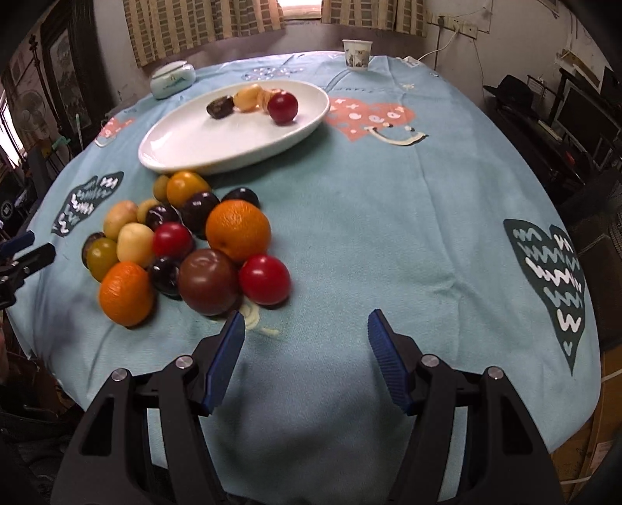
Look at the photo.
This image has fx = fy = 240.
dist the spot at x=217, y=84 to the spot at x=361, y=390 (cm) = 64
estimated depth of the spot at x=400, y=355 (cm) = 8
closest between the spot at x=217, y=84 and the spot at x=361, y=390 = spot at x=361, y=390
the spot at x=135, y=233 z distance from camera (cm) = 15
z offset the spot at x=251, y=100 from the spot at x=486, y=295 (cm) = 15
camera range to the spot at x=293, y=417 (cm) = 10
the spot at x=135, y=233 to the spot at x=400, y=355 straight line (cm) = 19
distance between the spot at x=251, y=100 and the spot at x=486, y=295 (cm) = 35
